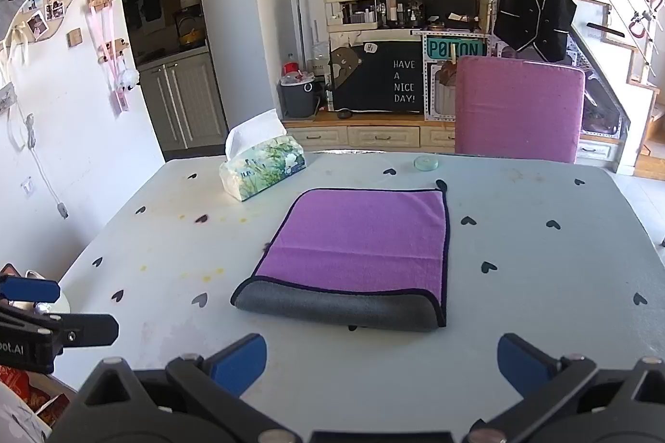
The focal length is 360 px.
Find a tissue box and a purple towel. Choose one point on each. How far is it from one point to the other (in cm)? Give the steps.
Tissue box: pixel (277, 158), depth ≈ 73.0 cm
Purple towel: pixel (359, 258), depth ≈ 56.2 cm
Gap across the image ≈ 28.4 cm
Depth gap = 73.0 - 56.2 = 16.8 cm
Distance = sqrt(gap across the image^2 + depth gap^2) = sqrt(28.4^2 + 16.8^2) = 33.0 cm
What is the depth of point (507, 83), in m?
1.765
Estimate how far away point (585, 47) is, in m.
1.687
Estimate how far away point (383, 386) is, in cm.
40.2
